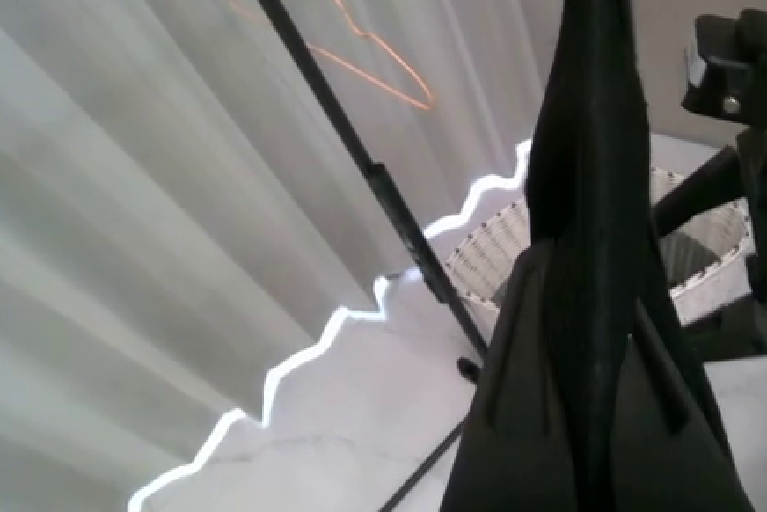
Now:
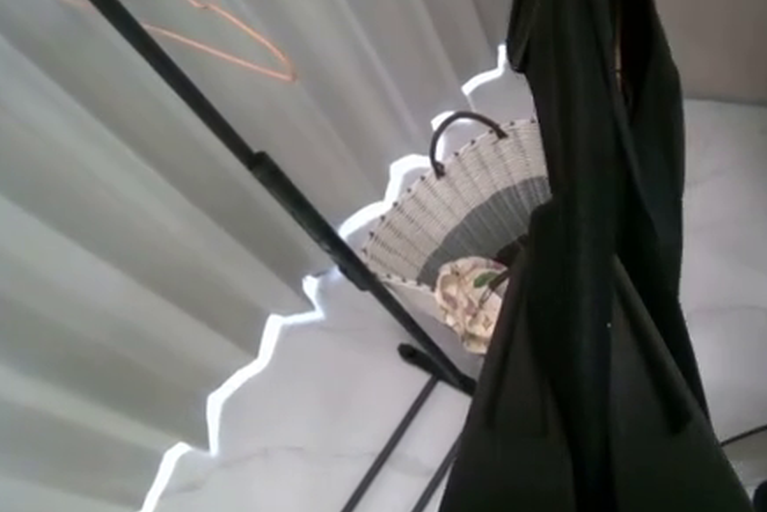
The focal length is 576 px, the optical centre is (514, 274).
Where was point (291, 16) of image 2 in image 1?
[410, 35]
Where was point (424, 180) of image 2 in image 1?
[515, 207]
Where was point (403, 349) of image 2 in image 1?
[462, 363]
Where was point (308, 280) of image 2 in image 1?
[379, 284]
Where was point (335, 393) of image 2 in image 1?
[390, 394]
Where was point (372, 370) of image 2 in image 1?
[428, 378]
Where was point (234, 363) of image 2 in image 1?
[298, 345]
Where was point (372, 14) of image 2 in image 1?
[483, 42]
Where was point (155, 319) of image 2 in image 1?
[240, 295]
